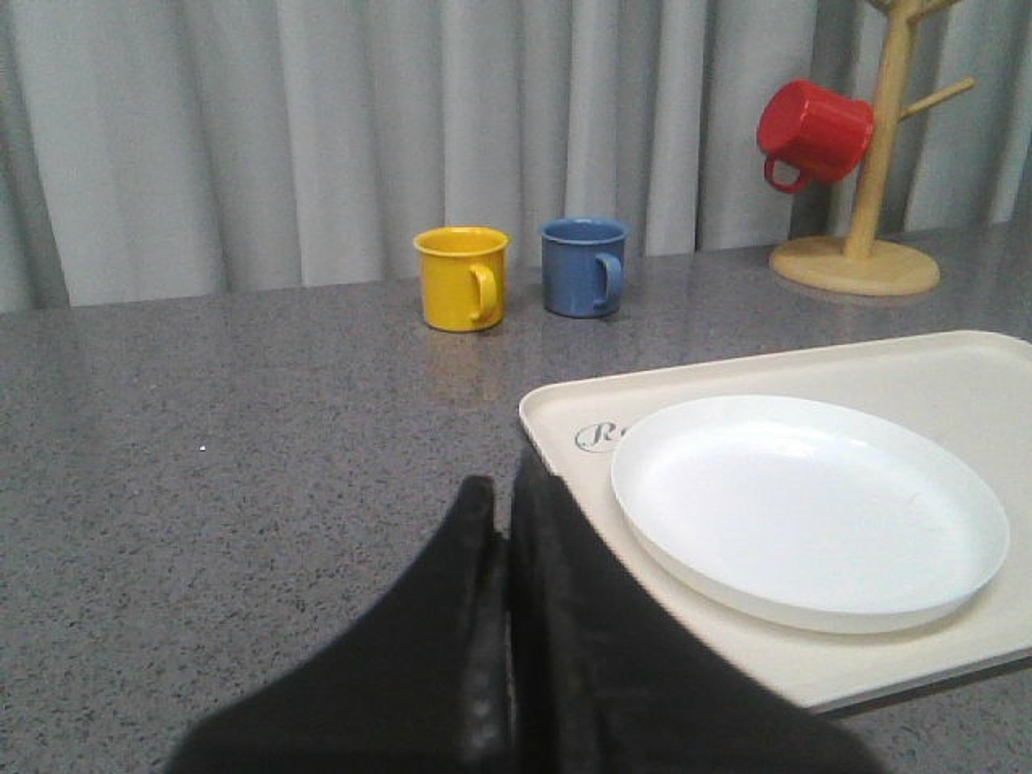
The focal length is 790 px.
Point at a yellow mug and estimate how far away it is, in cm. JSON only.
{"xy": [460, 257], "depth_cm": 61.4}
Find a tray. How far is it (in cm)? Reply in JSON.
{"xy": [958, 387], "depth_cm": 53.9}
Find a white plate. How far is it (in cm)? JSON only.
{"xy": [811, 515], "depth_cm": 40.2}
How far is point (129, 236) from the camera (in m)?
0.693
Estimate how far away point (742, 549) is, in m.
0.379
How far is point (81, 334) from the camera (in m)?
0.650
